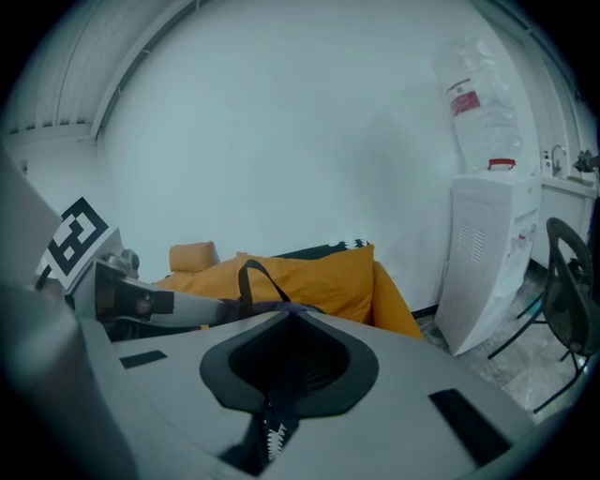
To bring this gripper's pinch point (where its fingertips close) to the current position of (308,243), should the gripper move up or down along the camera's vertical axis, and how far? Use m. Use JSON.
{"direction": "up", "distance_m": 0.037}

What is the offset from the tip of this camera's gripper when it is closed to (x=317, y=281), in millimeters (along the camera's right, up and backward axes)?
(61, -76, -318)

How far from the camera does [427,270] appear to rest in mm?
538

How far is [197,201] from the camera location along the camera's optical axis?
0.641m

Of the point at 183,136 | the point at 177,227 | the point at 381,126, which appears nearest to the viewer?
the point at 381,126

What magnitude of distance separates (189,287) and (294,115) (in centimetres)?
89.3

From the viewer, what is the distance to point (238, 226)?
0.648 m

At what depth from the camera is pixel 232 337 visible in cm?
6.4

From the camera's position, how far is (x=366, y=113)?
0.394 meters

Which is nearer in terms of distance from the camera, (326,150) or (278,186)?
(326,150)

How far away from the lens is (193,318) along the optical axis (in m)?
0.099

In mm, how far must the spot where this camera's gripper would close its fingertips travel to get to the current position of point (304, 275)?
348

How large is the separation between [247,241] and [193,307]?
1.929 feet

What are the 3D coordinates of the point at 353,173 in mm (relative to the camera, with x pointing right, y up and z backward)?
(202, 246, -486)

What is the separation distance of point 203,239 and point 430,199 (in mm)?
1119

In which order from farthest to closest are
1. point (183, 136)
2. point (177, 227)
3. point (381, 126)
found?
point (177, 227) > point (183, 136) > point (381, 126)

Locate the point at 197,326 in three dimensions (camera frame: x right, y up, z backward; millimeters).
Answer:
(-92, -78, -100)

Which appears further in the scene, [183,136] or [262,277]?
[183,136]

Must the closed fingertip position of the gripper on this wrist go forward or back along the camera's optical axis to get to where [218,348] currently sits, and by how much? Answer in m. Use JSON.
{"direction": "back", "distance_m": 0.054}

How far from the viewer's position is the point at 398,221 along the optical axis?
0.508 m

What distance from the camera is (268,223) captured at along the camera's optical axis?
2.023ft

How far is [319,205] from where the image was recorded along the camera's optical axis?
0.552 metres

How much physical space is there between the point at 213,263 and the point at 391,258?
0.891 m

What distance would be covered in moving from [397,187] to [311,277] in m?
0.467

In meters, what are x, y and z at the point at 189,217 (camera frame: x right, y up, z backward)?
(-0.623, 0.123, -0.687)

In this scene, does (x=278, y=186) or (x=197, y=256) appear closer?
(x=278, y=186)

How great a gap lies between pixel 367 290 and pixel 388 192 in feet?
1.212
